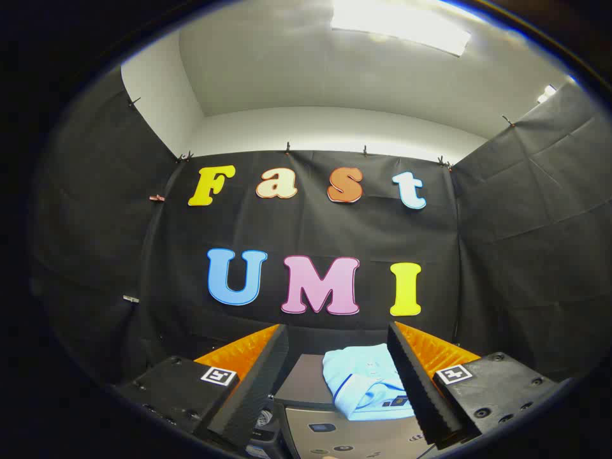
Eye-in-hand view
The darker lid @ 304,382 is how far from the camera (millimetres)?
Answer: It's 315 millimetres away.
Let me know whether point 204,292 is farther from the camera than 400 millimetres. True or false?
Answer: true
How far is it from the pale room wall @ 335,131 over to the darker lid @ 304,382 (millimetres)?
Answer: They're about 2115 millimetres apart.
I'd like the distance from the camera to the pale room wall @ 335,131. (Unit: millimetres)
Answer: Somewhere near 1820 millimetres.
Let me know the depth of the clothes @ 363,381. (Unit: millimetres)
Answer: 283 millimetres or so.
